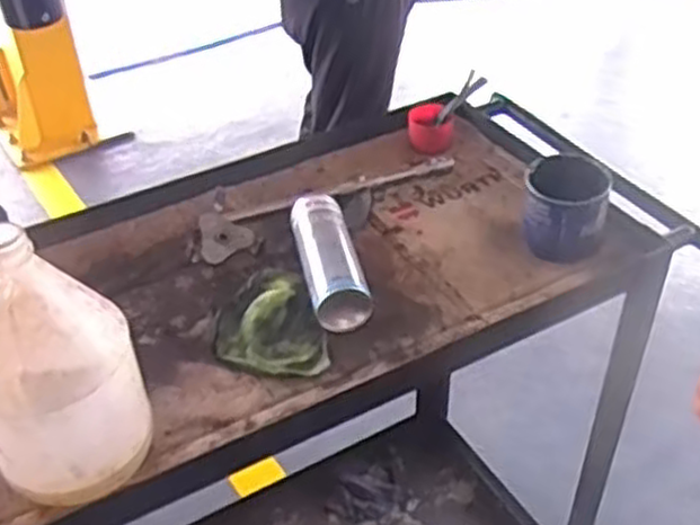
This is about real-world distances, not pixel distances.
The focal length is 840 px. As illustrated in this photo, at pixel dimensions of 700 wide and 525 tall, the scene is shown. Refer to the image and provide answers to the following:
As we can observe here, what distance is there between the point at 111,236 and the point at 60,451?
43.5 cm

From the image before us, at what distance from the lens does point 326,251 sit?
0.977 meters

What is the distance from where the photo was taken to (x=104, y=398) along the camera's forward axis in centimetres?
71.0

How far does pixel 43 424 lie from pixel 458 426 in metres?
1.215

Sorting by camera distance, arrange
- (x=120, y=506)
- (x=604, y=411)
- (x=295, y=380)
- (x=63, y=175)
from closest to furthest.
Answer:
(x=120, y=506) → (x=295, y=380) → (x=604, y=411) → (x=63, y=175)

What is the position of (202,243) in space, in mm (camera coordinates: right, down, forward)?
(-186, -23, 1056)

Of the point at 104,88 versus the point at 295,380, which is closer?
the point at 295,380

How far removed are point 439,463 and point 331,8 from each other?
36.26 inches

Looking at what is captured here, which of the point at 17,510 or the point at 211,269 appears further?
the point at 211,269

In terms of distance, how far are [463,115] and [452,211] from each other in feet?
0.712

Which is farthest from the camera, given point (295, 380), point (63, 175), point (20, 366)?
point (63, 175)

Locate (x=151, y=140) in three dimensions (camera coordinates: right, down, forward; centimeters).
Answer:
(-63.4, -39.1, 267.4)

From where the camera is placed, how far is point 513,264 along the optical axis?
3.410 ft

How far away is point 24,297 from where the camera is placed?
2.172ft

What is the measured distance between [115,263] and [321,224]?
268 mm

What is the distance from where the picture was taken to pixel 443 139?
1.208 m

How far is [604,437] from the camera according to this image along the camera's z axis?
4.090 feet

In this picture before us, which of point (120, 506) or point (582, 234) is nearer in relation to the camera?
point (120, 506)

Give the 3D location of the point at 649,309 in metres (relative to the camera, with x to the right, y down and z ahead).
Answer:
(0.382, 0.060, 1.064)

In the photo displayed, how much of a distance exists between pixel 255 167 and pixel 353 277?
318 mm

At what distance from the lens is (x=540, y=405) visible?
6.014ft

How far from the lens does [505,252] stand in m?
1.055

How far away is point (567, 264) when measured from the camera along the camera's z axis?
1.041 meters
